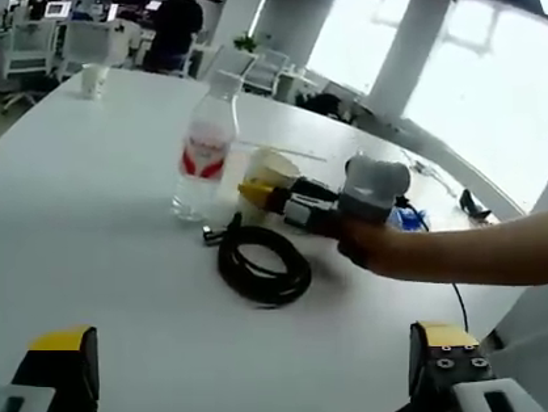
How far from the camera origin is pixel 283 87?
3353 millimetres

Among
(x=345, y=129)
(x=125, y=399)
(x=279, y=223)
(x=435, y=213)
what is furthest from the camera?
(x=345, y=129)

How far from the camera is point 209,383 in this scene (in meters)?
0.179

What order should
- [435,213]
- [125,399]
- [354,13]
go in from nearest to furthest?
[125,399], [435,213], [354,13]

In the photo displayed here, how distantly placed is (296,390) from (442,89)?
3069mm

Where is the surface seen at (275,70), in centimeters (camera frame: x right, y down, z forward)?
(5.8, -169.8, 319.6)

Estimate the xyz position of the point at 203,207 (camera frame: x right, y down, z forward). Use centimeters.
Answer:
(-8.5, 0.2, 33.0)

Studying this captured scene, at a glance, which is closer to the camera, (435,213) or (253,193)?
(253,193)

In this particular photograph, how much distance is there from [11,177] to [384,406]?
1.712 feet

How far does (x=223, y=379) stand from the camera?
0.611ft

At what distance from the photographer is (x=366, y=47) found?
3.282 m

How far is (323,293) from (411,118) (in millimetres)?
2970

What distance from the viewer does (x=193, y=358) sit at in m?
0.191

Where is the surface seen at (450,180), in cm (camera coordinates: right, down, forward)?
(116.8, -17.1, 156.0)

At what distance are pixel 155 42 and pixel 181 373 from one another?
2.838 metres

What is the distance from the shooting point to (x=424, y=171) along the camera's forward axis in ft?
4.259

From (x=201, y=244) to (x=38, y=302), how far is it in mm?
187

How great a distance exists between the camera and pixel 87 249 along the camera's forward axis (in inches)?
8.99

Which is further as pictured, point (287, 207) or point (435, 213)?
point (435, 213)

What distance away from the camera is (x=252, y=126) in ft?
2.427

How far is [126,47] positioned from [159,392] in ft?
9.051

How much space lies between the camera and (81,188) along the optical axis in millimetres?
292

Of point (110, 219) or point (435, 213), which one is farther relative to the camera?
point (435, 213)
